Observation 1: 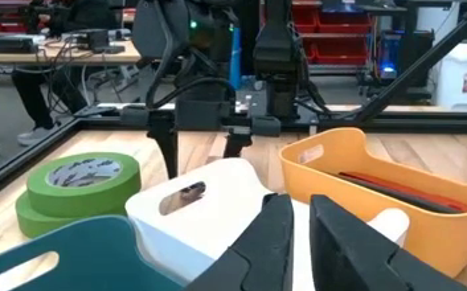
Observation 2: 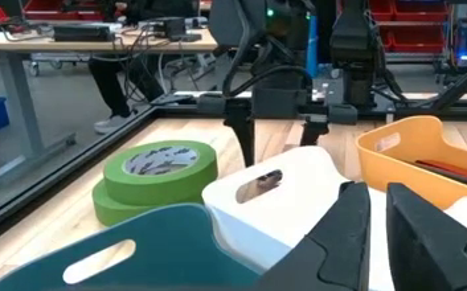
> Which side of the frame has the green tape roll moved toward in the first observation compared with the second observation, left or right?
Left
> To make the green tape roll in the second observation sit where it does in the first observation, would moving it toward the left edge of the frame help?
Yes
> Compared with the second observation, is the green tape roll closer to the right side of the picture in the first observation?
No
